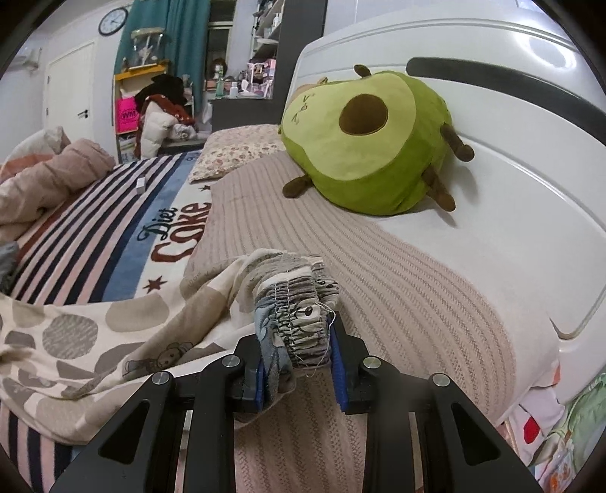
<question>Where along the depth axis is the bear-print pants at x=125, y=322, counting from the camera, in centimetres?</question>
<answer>21.5 centimetres</answer>
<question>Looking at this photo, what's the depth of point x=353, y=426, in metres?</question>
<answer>0.113 metres</answer>
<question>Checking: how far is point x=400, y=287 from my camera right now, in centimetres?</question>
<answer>19.4 centimetres</answer>
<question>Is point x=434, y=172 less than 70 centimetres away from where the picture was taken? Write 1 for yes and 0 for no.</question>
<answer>1</answer>
